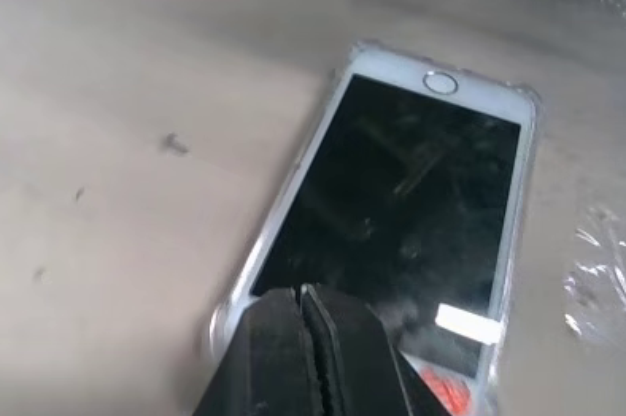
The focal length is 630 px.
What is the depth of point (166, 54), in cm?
18.6
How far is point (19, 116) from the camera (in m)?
0.162
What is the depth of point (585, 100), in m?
0.190
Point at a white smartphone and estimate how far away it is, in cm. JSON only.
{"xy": [396, 211], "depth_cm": 15.3}
